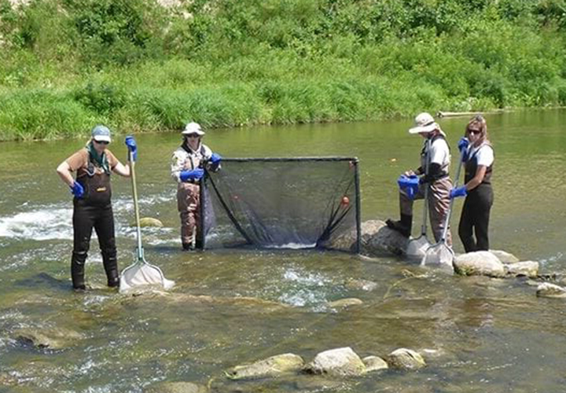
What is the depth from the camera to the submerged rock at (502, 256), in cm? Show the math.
Edges: (488, 250), (519, 261)
True size across the view ~ 42.2 cm
Size in pixels = sqrt((519 - 488)**2 + (261 - 250)**2) = 33 px
Focal length ~ 850 px
Depth = focal length * true size / size in pixels = 850 * 42.2 / 33 = 1087.0 cm
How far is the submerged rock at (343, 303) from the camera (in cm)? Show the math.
Edges: (327, 305), (363, 301)
True size across the view ~ 39.3 cm
Size in pixels = sqrt((363 - 327)**2 + (305 - 301)**2) = 36 px
Depth = focal length * true size / size in pixels = 850 * 39.3 / 36 = 927.9 cm
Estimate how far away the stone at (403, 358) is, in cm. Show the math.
Edges: (386, 358), (424, 358)
True size across the view ~ 32.9 cm
Size in pixels = 424 - 386 = 38 px
Depth = focal length * true size / size in pixels = 850 * 32.9 / 38 = 735.9 cm
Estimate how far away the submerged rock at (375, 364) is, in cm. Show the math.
Edges: (365, 366), (387, 363)
True size across the view ~ 19.5 cm
Size in pixels = sqrt((387 - 365)**2 + (366 - 363)**2) = 22 px
Depth = focal length * true size / size in pixels = 850 * 19.5 / 22 = 753.4 cm
